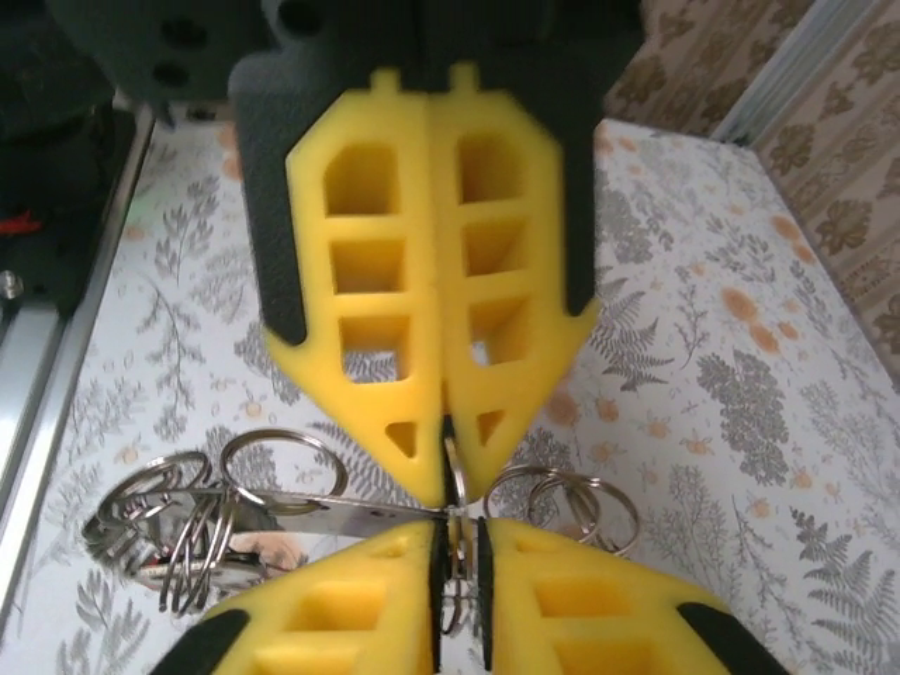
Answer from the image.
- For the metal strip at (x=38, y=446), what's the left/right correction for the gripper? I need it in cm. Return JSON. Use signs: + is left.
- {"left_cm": 23.1}
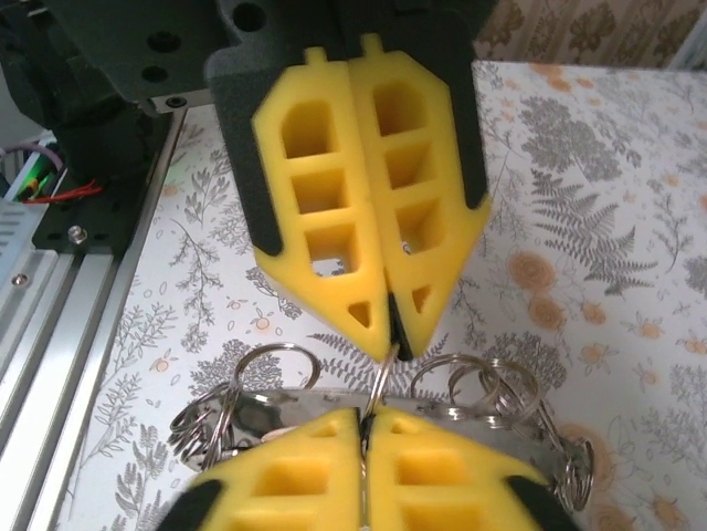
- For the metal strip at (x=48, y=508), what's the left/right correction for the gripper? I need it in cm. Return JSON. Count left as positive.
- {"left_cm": 17.0}
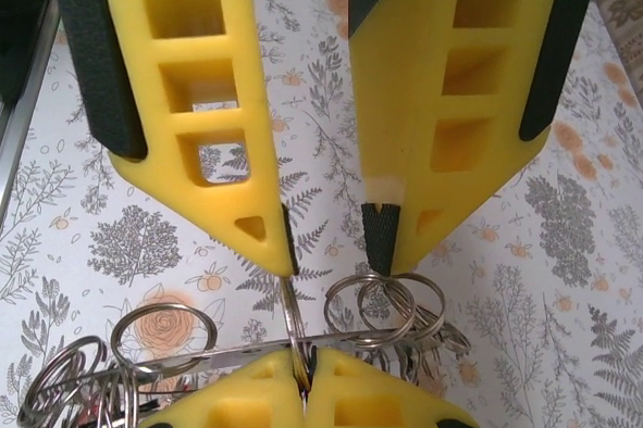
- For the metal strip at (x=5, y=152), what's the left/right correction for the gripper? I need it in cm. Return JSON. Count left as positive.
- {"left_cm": 21.4}
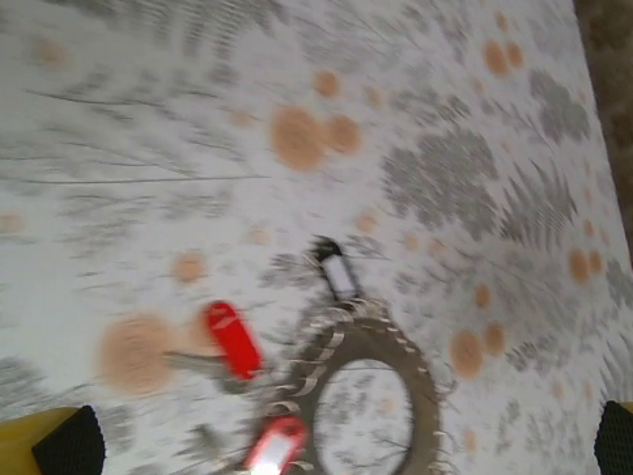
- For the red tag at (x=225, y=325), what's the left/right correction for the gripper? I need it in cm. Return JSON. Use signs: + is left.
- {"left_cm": 6.7}
